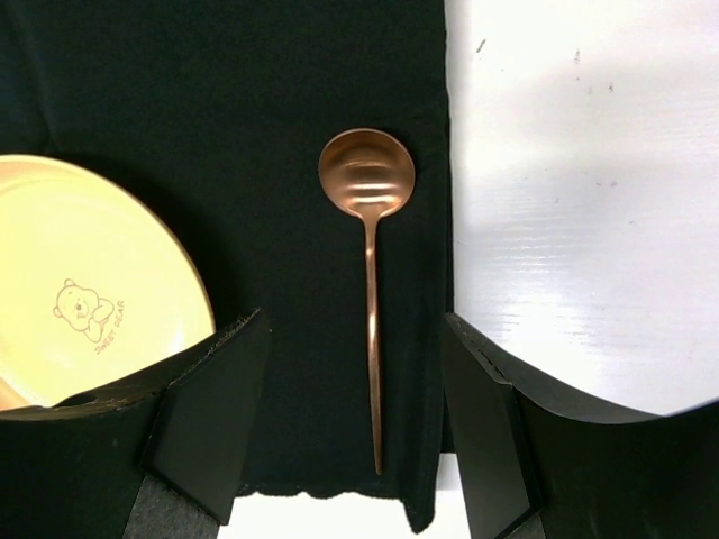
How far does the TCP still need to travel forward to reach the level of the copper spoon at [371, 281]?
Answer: Still 7cm.
